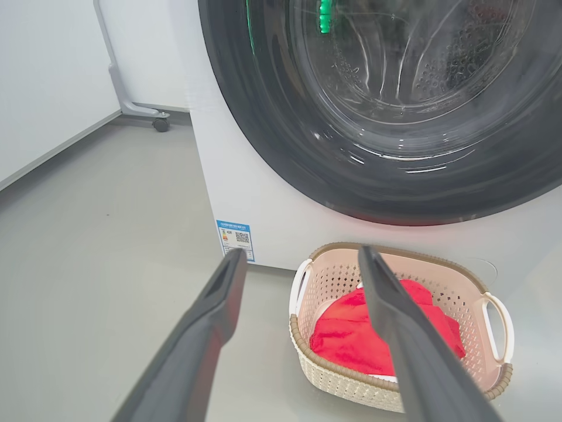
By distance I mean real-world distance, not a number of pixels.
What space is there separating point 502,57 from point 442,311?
1.216 ft

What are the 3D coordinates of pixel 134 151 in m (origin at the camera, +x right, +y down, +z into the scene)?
(-0.525, -0.213, 1.047)

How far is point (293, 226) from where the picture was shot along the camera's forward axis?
510mm

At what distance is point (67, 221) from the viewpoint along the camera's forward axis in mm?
772

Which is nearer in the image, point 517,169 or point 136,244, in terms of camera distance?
point 517,169

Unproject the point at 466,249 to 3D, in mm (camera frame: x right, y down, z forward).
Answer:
(302, 64, 445)

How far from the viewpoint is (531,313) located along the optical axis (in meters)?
0.52

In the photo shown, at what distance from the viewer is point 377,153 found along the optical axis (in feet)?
1.29

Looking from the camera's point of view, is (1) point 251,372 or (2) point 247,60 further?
(1) point 251,372

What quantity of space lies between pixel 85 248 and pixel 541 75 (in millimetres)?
880

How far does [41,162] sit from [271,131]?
870 millimetres

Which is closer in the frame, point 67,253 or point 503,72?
point 503,72

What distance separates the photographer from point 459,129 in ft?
1.17

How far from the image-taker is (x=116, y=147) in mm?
1070

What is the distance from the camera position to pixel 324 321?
1.442 ft

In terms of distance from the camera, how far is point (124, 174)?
937mm

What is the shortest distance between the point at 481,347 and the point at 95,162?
115.6cm

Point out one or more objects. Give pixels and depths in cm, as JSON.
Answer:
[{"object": "basket", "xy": [332, 251], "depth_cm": 48.5}, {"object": "clothes", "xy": [344, 336], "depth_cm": 42.1}, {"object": "white washing machine", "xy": [250, 193], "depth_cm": 48.7}, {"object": "white panel", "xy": [9, 87], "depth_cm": 75.0}]
